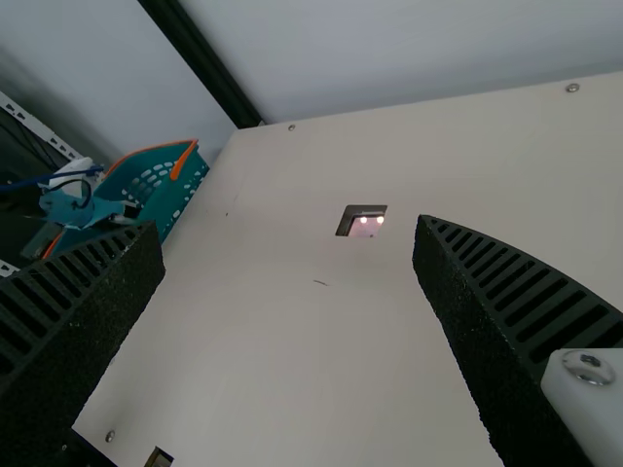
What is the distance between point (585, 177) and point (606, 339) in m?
0.396

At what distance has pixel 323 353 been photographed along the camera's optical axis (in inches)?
16.44

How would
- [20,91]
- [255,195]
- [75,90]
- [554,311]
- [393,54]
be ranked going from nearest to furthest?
[554,311]
[393,54]
[255,195]
[75,90]
[20,91]

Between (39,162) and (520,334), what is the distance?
143.4 cm

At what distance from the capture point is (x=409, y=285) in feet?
1.360

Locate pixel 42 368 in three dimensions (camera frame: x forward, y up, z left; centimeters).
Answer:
(7.0, -2.5, 5.0)

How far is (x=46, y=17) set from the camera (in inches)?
32.67

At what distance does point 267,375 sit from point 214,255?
0.786 ft

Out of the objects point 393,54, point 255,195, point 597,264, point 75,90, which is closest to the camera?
point 597,264

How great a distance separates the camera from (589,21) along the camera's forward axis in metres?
0.455

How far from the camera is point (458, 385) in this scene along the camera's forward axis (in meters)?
0.337

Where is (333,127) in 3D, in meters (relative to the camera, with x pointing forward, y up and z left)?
(0.652, 0.179, -0.036)

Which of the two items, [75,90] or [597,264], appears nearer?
[597,264]

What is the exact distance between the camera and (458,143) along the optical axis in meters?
0.494

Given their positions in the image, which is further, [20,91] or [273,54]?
[20,91]

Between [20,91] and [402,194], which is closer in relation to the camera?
[402,194]

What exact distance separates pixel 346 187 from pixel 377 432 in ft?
1.057

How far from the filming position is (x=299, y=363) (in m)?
0.426

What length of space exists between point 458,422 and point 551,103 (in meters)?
0.384

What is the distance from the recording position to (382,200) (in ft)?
1.652

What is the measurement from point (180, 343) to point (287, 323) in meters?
0.176

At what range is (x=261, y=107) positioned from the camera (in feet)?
2.629

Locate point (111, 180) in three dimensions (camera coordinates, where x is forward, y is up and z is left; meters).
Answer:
(0.858, 0.119, 0.454)
